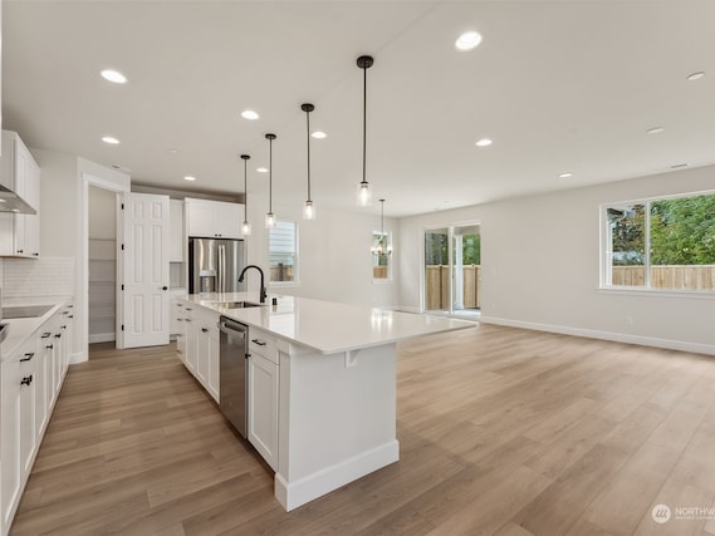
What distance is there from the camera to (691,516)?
1764 millimetres

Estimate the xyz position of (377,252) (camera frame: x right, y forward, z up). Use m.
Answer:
(0.49, 8.47, 0.38)

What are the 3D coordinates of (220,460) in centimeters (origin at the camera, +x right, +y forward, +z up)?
(-89, 210, -124)

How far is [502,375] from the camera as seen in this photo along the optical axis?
386 centimetres

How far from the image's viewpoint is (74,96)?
2.67 m

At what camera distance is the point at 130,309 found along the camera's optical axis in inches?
190

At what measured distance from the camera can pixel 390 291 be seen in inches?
372

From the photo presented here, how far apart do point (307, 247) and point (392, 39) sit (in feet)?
19.1

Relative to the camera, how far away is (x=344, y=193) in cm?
639

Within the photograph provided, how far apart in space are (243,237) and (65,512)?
4.88 meters

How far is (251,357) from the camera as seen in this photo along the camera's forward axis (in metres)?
2.10

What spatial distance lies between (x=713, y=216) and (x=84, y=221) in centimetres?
859

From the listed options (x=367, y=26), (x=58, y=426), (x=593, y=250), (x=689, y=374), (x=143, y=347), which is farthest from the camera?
(x=593, y=250)

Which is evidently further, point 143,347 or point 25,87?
point 143,347

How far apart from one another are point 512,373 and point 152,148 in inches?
199

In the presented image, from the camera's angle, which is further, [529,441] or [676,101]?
[676,101]

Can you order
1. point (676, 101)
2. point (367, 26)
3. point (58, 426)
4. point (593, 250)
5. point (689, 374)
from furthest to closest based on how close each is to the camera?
1. point (593, 250)
2. point (689, 374)
3. point (676, 101)
4. point (58, 426)
5. point (367, 26)

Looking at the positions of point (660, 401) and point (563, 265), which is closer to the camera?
point (660, 401)

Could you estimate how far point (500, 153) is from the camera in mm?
4263

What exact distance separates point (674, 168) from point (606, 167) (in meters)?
1.06

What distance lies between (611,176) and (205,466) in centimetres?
651

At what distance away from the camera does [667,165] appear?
4825 mm

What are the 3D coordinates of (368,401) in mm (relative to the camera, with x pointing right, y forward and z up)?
(63, 2019, -809)
